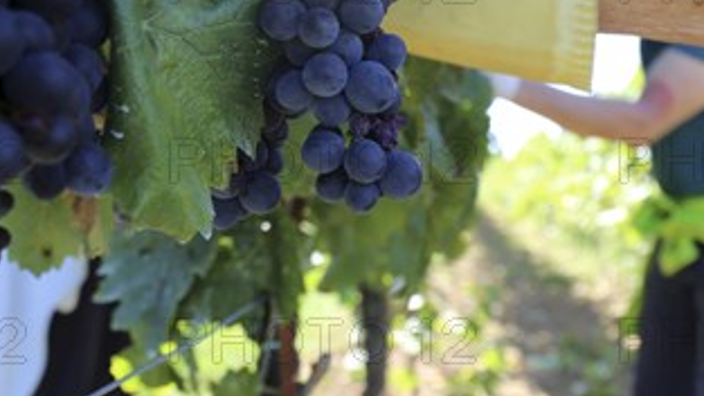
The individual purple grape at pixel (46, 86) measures 2 cm across.
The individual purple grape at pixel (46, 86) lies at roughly 50 cm from the camera.
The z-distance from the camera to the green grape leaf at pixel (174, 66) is 60 cm.
